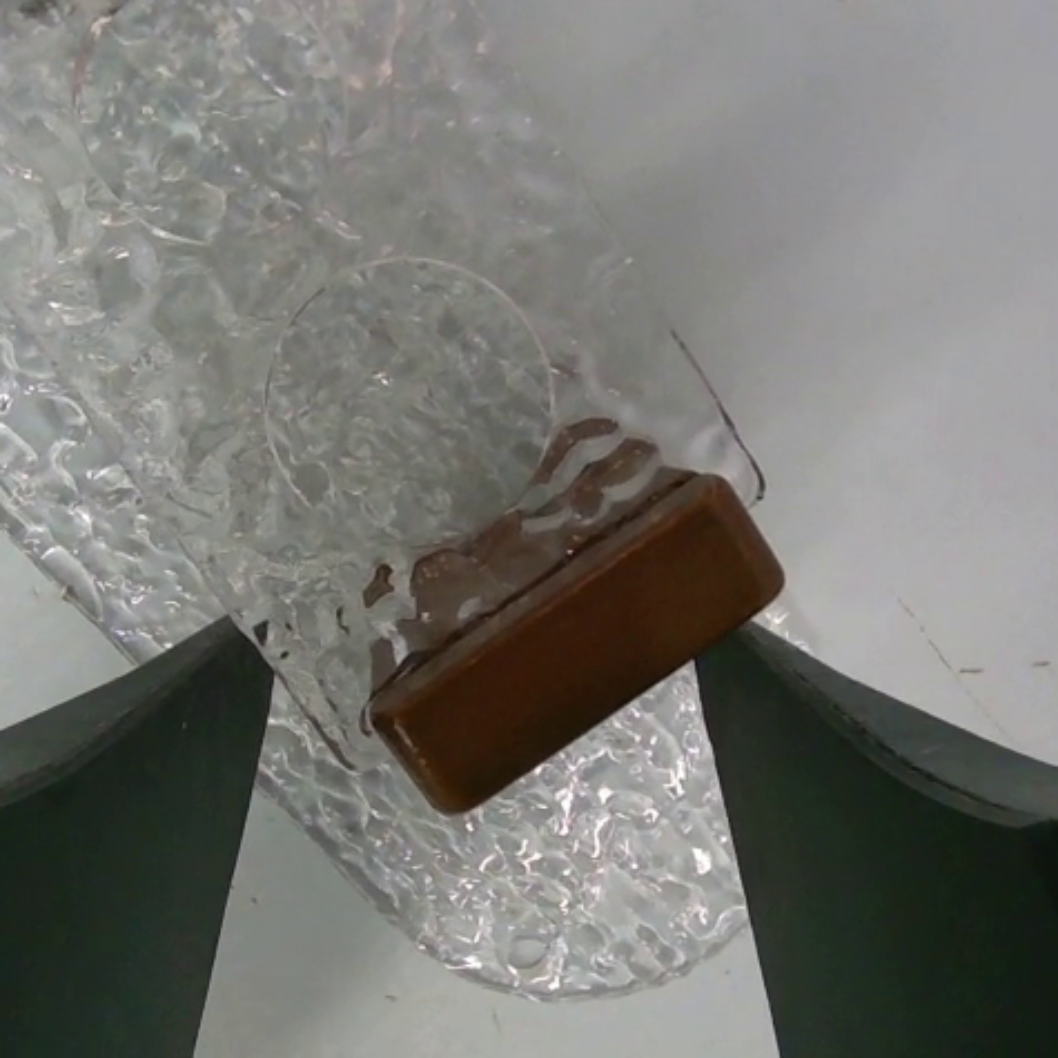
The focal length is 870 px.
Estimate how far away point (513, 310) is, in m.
0.12
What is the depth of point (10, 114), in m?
0.11
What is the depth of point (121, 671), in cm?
18.8
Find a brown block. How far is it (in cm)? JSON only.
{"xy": [689, 569], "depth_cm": 11.8}
